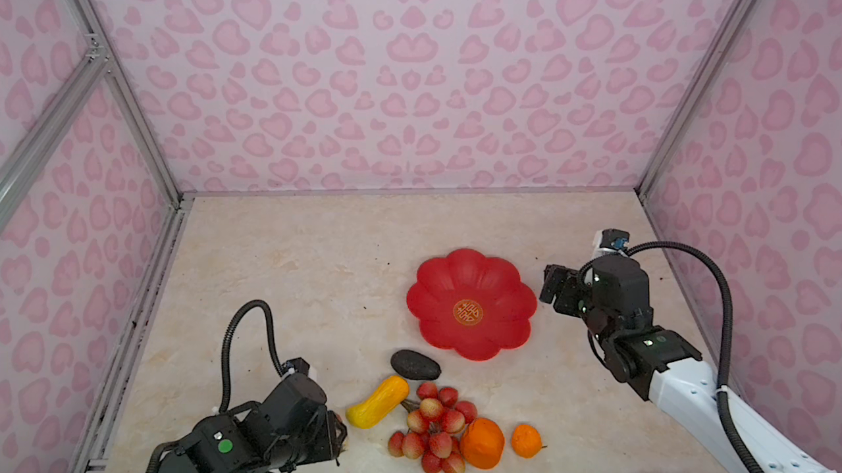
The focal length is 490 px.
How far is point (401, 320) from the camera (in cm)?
100.2
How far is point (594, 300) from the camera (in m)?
0.659
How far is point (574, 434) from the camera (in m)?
0.859
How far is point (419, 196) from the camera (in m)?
1.231
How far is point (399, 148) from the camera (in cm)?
117.3
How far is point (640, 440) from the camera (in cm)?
85.3
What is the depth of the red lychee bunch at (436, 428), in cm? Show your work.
Edge pixels: (422, 469), (449, 388)
Real span ≈ 14.3 cm
Span in pixels = √((449 - 422)² + (469 - 388)²) = 85 px
Depth = focal length × real span / span in pixels = 490 × 14.3 / 85 = 82.4 cm
